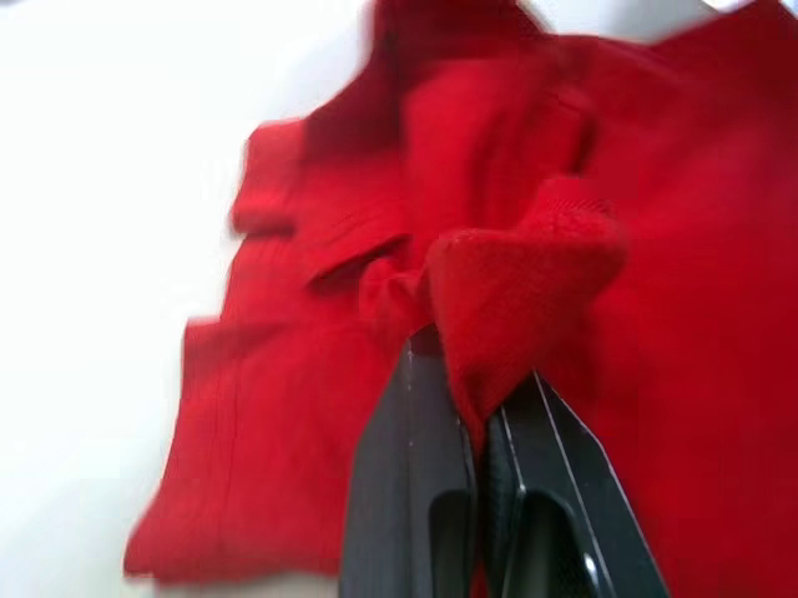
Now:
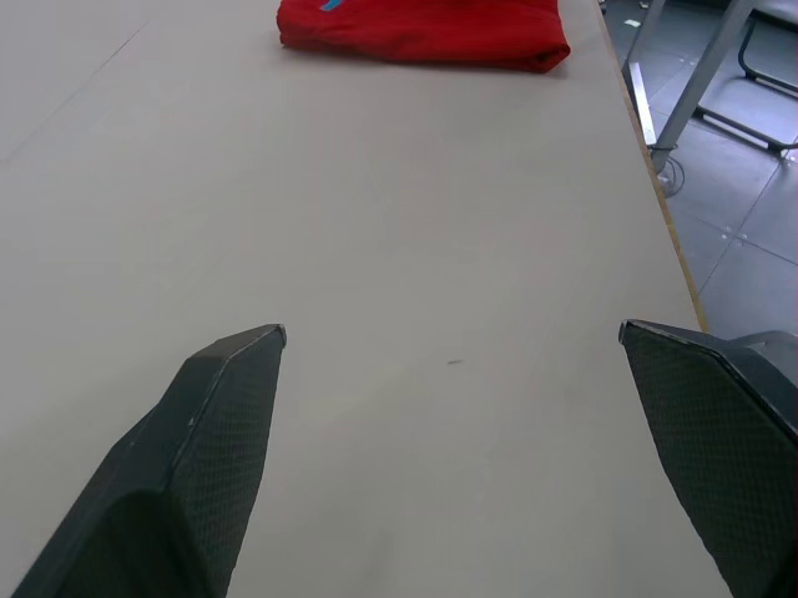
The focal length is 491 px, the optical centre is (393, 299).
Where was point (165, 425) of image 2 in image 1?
on the gripper
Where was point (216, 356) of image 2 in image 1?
on the gripper
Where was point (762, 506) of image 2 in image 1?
on the gripper
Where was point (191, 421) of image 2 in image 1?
on the gripper
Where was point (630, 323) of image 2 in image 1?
on the gripper
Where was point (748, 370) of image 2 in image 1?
on the gripper
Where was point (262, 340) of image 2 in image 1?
on the gripper
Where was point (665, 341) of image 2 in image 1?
on the gripper
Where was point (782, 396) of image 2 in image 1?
on the gripper
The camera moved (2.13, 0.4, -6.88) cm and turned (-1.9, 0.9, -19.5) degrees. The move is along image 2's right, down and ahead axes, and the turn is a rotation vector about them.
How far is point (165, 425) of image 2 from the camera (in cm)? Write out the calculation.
Match in image 1: it moves with the camera, so can't triangulate
Depth ≈ 6.1 cm
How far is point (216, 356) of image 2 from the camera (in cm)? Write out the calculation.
Match in image 1: it moves with the camera, so can't triangulate
Depth ≈ 7.3 cm
